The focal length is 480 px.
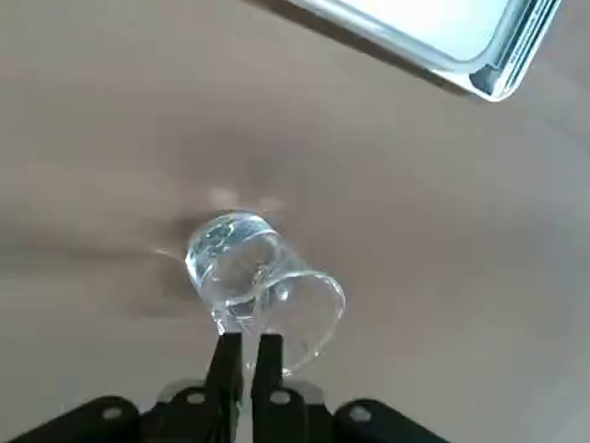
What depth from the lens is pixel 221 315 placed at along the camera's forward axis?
0.778ft

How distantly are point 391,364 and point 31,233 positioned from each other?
11.19 inches

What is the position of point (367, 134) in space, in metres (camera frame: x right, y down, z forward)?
(0.042, -0.051, 0.283)

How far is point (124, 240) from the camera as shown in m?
0.24

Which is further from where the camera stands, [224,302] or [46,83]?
[224,302]

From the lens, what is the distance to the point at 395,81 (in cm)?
27.8

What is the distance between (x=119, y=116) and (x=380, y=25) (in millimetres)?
125

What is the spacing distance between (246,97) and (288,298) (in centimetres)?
11.1

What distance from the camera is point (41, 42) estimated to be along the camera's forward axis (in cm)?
18.6

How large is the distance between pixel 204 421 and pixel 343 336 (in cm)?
25.4

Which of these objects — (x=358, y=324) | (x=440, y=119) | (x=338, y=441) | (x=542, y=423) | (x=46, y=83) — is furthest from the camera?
(x=542, y=423)

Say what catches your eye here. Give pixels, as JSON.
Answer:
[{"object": "thin clear stirring rod", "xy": [249, 355]}]

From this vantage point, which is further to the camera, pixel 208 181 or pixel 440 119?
pixel 440 119

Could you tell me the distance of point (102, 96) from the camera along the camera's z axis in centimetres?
20.5

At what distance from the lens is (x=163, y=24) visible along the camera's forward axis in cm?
20.5

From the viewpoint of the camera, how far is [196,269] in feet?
0.82

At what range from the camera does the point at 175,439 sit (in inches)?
3.53

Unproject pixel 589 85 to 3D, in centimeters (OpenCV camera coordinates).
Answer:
(22.2, -10.3, 36.5)
